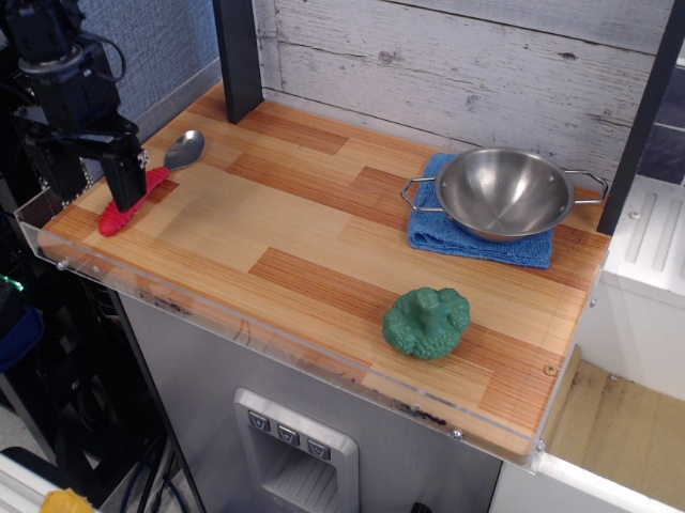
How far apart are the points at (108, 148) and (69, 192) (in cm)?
7.6
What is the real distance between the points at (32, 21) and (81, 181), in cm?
13.8
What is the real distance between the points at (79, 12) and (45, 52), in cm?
4.2
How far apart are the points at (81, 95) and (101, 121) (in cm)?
2.0
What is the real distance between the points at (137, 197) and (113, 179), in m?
0.033
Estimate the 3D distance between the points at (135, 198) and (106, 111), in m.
0.064
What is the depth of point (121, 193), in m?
0.452
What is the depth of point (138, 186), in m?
0.474
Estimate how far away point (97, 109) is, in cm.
44.5
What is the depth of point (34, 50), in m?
0.402
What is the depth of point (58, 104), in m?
0.424
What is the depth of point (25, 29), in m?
0.393
